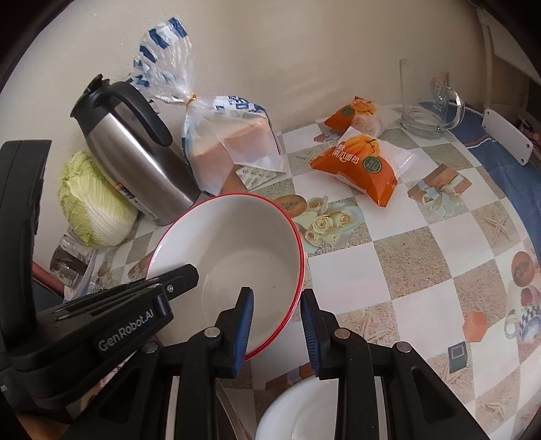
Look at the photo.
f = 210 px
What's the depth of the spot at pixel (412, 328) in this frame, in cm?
13.0 cm.

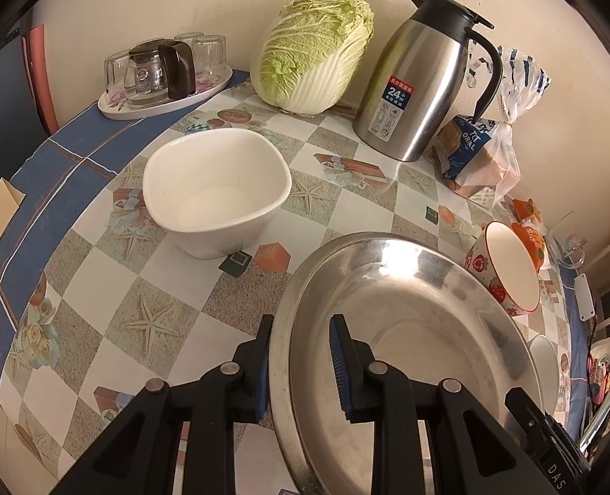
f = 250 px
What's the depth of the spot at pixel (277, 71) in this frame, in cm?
25.3 cm.

